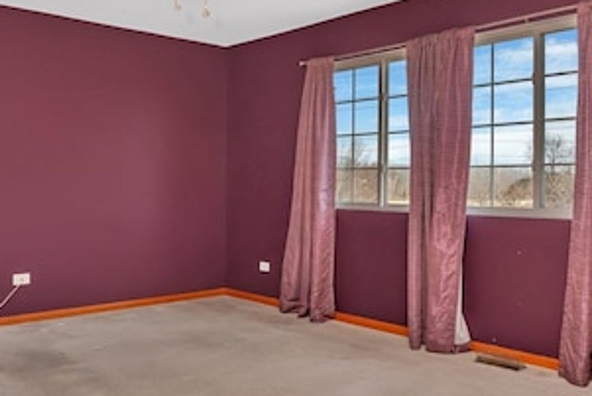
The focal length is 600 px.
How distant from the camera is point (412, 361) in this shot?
13.2 ft

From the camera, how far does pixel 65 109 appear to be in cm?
519

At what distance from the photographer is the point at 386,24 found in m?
4.88

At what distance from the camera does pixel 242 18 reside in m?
5.26

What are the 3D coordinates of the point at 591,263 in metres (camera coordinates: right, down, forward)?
(1.71, 0.38, 3.60)

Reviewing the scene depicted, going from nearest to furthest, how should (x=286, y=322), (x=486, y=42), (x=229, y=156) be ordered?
(x=486, y=42) → (x=286, y=322) → (x=229, y=156)

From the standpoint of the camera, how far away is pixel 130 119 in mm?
5610

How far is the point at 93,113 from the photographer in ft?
17.6

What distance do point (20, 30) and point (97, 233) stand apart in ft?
6.12

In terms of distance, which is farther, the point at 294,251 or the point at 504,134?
the point at 294,251

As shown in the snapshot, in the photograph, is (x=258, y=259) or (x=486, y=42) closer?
(x=486, y=42)

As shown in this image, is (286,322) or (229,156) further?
(229,156)

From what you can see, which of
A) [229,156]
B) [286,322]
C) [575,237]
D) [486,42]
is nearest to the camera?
[575,237]

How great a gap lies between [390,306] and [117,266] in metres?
2.52

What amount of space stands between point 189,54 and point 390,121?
7.57ft

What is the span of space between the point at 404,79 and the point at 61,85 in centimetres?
294

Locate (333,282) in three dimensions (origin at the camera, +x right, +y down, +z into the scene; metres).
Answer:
(0.31, 0.72, 5.19)

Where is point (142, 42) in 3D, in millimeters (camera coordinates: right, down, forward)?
(-1485, -1496, 5679)

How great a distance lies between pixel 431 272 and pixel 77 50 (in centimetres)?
357

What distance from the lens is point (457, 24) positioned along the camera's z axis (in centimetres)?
442

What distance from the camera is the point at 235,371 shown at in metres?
3.72

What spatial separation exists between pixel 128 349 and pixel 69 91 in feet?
7.92

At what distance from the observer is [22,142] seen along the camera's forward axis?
4.94m
